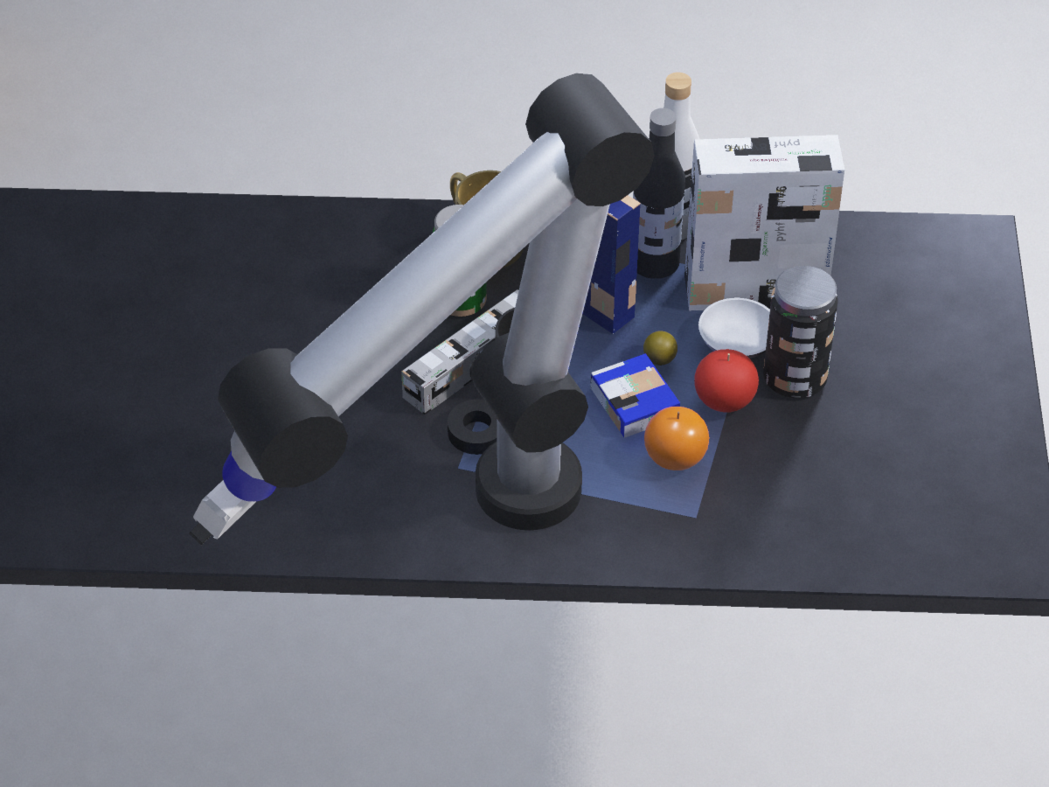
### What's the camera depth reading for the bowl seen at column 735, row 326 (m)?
2.96m

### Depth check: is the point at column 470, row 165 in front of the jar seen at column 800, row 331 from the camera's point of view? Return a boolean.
false

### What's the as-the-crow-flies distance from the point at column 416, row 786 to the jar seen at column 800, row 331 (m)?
1.04m

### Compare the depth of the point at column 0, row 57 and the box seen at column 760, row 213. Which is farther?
the point at column 0, row 57

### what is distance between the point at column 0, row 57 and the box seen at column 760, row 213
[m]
2.12m

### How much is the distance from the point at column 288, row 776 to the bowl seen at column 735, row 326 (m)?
1.01m

